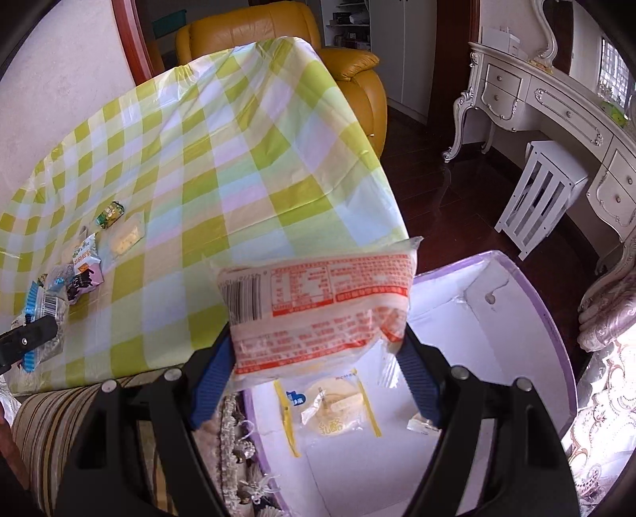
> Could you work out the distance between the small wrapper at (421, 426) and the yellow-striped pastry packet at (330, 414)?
11.1 cm.
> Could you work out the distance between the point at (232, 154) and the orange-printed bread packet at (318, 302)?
31.6 cm.
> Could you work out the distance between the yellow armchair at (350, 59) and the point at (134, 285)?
111.9 cm.
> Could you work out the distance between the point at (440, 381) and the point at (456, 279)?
22.7 cm.
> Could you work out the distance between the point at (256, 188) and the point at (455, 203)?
112.4 cm.
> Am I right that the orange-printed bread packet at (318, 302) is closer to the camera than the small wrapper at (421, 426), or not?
Yes.
